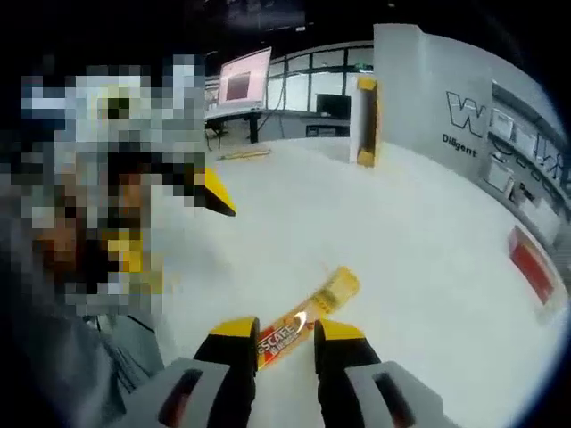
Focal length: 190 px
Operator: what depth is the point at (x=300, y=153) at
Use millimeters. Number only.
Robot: 506
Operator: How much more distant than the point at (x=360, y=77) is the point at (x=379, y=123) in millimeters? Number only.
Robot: 79
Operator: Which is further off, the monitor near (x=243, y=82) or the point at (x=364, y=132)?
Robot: monitor near (x=243, y=82)
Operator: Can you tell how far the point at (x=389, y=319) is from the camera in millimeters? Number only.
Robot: 131
